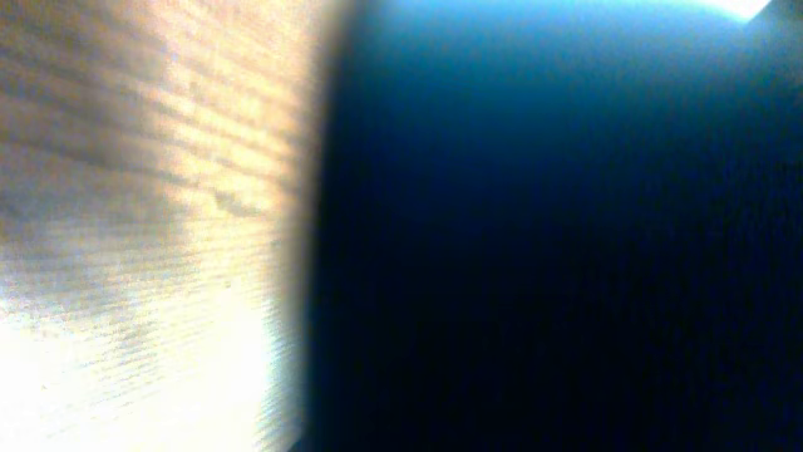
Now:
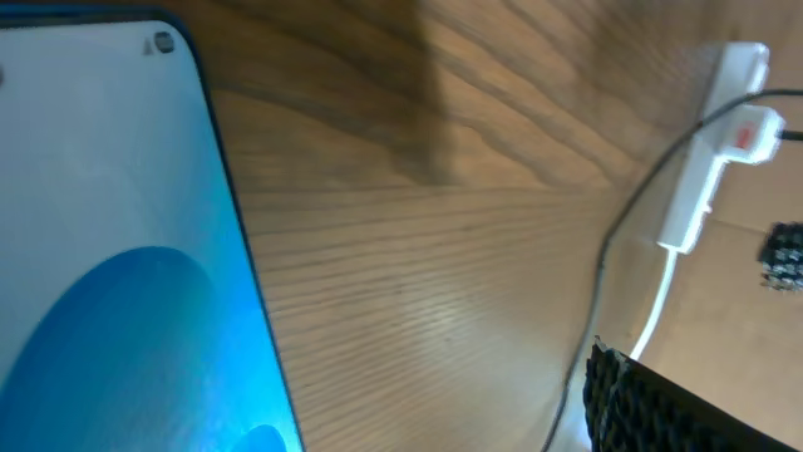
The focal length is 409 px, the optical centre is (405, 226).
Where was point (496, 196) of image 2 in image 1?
[292, 222]
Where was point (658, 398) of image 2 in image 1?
on the gripper
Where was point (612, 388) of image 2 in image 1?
on the gripper
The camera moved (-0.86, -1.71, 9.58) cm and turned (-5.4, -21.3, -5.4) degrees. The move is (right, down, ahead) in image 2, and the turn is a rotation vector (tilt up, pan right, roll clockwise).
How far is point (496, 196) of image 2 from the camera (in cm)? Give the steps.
Match in image 1: (292, 222)
Lens distortion: small
Corrected for the turn = (292, 222) rotated by (5.4, 21.3, 5.4) degrees = (449, 180)
Shift in x = 449 − 496 = -47 px
Pixels from centre = 449 − 405 = 44 px
Depth = (focal length × move right − pixels from centre × move ahead) / shift = (409 × (-0.86) − 44 × 9.58) / (-47) = (-351.74 − 421.52) / (-47) = -773.26 / (-47) = 16.5 cm
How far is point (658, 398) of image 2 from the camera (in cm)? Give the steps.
Match in image 1: it moves with the camera, so can't triangulate
Estimated depth ≈ 7.4 cm
